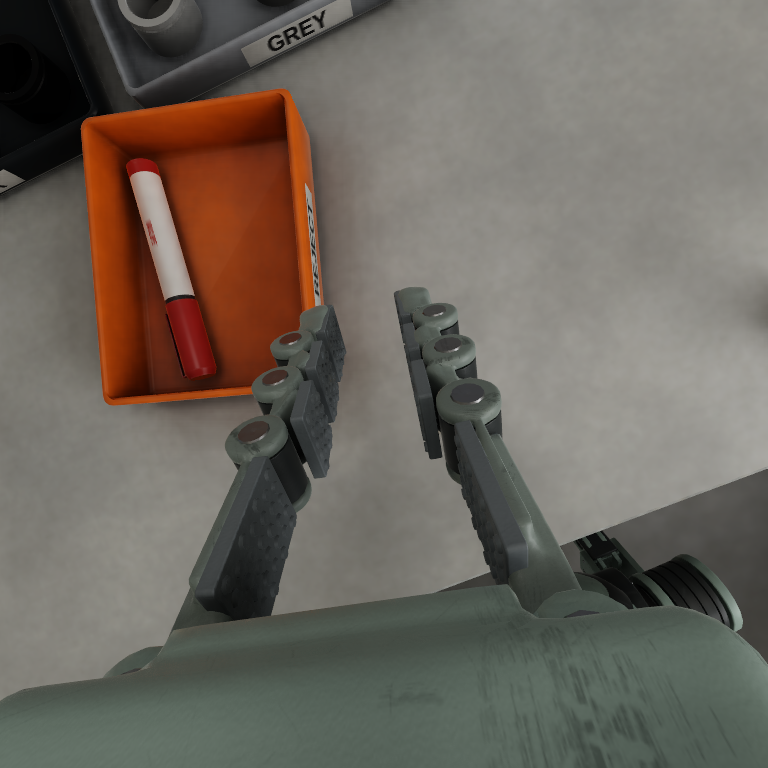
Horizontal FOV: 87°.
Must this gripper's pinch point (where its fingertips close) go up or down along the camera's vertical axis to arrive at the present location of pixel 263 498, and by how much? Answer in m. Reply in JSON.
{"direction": "down", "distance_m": 0.039}

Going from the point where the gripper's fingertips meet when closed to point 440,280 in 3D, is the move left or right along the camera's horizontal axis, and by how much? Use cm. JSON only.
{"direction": "right", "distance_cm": 4.0}

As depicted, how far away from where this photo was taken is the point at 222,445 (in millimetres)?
258

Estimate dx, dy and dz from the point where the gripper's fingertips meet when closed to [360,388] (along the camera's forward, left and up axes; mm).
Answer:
(102, 9, -17)

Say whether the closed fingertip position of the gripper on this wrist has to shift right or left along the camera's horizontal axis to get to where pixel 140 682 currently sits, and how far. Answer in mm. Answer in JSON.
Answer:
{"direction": "left", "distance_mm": 21}

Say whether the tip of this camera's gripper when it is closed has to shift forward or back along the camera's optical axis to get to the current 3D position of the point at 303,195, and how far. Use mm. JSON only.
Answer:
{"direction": "forward", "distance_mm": 73}

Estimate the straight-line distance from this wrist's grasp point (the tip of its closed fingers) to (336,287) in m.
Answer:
0.115

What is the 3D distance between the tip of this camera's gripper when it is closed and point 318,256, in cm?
12.1

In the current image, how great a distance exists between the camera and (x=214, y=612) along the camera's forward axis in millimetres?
69

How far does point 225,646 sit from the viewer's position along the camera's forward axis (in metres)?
0.048

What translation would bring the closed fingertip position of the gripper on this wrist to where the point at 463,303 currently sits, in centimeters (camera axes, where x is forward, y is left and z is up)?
(9.6, -5.4, 3.4)

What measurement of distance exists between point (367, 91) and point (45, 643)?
41.3cm

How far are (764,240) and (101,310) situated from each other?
37.5cm

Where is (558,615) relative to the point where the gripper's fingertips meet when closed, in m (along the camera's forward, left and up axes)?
(-0.097, -0.028, -0.044)

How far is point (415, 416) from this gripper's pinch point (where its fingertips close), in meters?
0.108

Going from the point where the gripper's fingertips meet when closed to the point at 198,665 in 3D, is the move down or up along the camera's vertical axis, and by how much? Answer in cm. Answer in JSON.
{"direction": "down", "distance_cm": 4.5}

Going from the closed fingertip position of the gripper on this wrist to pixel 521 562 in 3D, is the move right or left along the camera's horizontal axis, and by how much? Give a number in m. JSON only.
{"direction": "right", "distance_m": 0.027}

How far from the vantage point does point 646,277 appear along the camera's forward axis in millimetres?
236

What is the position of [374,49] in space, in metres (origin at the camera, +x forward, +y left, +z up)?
(0.250, 0.006, 0.206)

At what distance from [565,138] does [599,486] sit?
0.207 m
